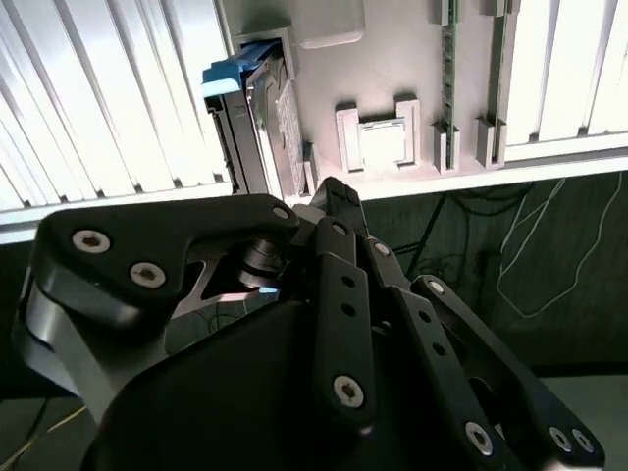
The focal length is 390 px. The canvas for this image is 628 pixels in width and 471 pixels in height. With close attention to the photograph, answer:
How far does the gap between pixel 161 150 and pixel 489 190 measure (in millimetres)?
1134

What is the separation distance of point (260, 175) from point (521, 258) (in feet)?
4.649

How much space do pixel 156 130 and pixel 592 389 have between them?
2002 mm

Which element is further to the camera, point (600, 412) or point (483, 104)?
point (600, 412)

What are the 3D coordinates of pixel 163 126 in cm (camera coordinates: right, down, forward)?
(-12.8, -9.3, 33.1)

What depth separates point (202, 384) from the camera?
0.204 feet

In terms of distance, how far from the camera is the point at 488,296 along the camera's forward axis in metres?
1.461

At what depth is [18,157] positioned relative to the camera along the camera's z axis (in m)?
0.349

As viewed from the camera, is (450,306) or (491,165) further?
(491,165)

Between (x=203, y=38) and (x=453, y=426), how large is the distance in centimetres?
31.1

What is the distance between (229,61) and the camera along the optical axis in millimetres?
173

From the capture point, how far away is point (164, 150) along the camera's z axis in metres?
0.343

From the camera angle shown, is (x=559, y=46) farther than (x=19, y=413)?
No

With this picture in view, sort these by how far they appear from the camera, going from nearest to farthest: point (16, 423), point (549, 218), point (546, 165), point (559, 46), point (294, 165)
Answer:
point (294, 165) → point (559, 46) → point (546, 165) → point (549, 218) → point (16, 423)

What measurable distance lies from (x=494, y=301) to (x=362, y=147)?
4.490ft

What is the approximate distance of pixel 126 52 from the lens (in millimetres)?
301

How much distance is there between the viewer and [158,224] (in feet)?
0.277

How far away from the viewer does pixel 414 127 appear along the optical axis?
0.308 meters

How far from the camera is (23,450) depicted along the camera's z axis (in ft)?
5.463

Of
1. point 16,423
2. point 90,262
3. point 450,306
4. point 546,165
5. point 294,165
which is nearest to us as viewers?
point 90,262

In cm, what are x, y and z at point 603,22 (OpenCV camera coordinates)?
(21.0, -15.3, 27.7)

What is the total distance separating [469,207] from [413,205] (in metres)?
0.188

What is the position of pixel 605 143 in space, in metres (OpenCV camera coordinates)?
(0.249, -0.077, 0.325)
